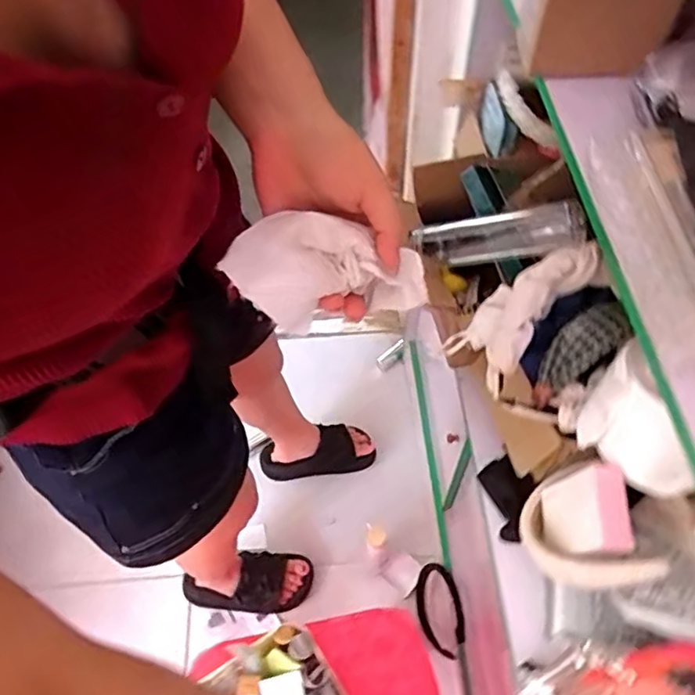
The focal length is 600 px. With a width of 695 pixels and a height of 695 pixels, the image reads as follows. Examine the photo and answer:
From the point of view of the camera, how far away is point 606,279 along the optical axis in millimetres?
588

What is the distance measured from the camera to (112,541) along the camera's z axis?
0.598m

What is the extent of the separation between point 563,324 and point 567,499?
0.574 feet

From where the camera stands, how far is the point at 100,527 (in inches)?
23.06

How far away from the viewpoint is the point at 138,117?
26.6 cm

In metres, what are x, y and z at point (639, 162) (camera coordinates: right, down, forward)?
(0.227, -0.144, 0.469)

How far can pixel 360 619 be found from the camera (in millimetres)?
731

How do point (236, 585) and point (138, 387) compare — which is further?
point (236, 585)

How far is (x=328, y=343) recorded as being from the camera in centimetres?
145.8

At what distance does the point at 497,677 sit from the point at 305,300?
87.4 cm

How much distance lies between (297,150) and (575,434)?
38.8cm

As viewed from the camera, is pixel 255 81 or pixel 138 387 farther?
pixel 138 387

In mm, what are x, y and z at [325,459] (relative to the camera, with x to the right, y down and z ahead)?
(-47, 236, 1272)

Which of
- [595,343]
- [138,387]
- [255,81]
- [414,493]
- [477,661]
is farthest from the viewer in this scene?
[414,493]

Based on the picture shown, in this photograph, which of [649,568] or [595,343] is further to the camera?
[595,343]

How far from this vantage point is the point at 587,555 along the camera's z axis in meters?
0.531

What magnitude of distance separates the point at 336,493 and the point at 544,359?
0.823 m

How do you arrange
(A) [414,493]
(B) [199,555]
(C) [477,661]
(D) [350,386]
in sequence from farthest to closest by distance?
(D) [350,386] → (A) [414,493] → (C) [477,661] → (B) [199,555]

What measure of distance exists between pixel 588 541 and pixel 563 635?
102mm

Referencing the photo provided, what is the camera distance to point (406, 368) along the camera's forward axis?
143.0 centimetres

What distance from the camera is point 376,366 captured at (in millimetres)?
1442

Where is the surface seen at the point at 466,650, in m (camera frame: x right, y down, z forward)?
(0.202, 0.516, 1.023)

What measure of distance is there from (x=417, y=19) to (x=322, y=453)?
826mm
